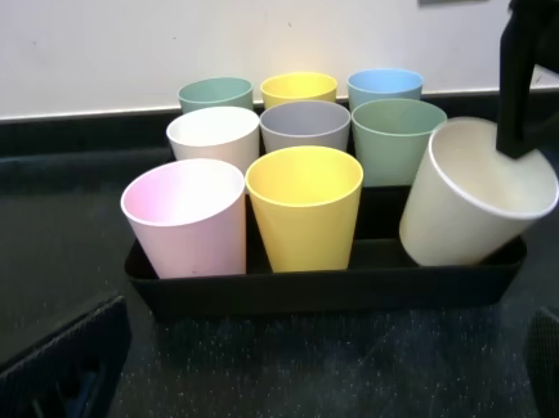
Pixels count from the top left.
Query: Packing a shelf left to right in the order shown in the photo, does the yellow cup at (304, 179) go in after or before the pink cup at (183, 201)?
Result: After.
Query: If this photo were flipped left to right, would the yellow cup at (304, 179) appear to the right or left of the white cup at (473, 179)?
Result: Right.
